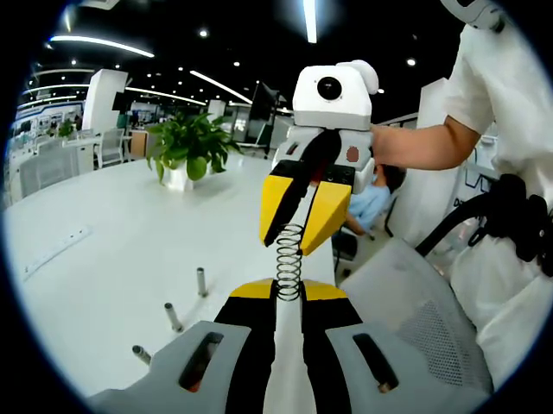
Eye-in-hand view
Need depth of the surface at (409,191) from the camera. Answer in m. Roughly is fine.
2.43 m
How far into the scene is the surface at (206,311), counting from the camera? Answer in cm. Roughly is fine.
22 cm
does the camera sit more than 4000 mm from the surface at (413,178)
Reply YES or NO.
NO
